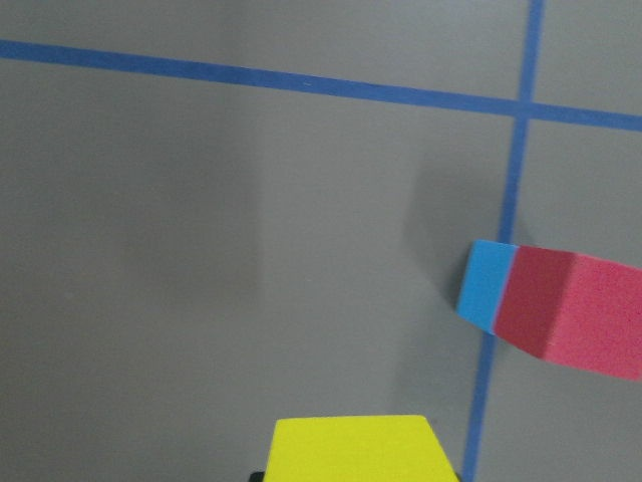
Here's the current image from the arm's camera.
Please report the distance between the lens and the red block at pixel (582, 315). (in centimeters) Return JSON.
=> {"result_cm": 20.8}
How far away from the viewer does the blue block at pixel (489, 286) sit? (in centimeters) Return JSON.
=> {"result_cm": 26.6}
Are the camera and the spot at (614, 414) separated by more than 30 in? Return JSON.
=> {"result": false}
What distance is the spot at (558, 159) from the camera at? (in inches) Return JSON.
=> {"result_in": 11.6}
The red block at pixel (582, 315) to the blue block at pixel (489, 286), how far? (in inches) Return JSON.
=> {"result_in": 2.4}
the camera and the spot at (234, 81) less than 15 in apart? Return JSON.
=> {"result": true}
